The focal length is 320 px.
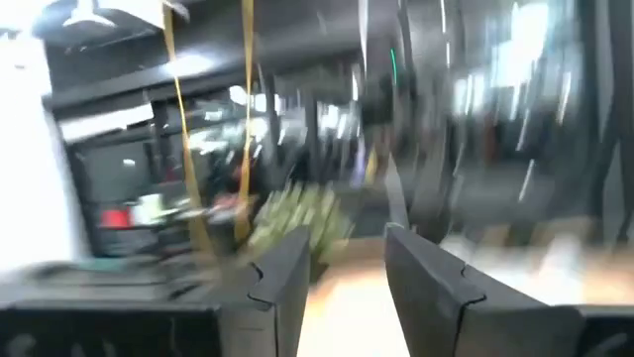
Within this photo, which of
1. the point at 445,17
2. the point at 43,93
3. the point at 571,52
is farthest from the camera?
the point at 43,93

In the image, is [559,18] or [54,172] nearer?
[559,18]

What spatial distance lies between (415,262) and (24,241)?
4.055 metres

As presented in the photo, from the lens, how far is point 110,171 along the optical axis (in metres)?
3.159

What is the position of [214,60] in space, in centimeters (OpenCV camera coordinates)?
(-95.0, -108.8, 287.5)

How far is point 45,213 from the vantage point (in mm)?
3066

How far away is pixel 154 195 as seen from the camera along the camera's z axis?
102.21 inches

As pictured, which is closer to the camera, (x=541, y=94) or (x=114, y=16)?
(x=541, y=94)

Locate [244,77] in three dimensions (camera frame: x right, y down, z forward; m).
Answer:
(-0.669, -0.918, 2.825)

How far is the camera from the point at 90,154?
10.404 feet

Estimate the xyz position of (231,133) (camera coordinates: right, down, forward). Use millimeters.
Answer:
(-804, -440, 2907)

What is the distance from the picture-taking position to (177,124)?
9.844ft

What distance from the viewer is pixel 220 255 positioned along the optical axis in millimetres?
2852

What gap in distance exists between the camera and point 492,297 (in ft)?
0.193

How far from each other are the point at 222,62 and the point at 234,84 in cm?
22.9

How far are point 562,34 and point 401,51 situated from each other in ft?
2.861

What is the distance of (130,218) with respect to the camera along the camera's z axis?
2649 millimetres

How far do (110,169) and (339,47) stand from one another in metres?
2.504

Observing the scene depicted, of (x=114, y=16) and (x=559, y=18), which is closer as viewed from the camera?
(x=559, y=18)

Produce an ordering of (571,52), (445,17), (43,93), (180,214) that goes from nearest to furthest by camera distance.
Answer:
(571,52) → (445,17) → (180,214) → (43,93)

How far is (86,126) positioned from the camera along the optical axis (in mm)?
3130

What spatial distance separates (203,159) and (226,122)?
40.4cm

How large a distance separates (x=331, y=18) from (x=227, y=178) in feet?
5.284
